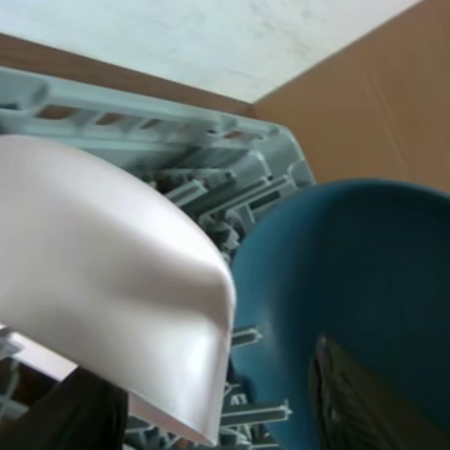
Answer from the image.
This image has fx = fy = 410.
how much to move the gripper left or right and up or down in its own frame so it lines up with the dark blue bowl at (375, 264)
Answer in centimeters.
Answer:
Move the gripper 9.7 centimeters right and 5.2 centimeters down.
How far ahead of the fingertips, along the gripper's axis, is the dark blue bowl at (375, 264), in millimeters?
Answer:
140 millimeters or so.
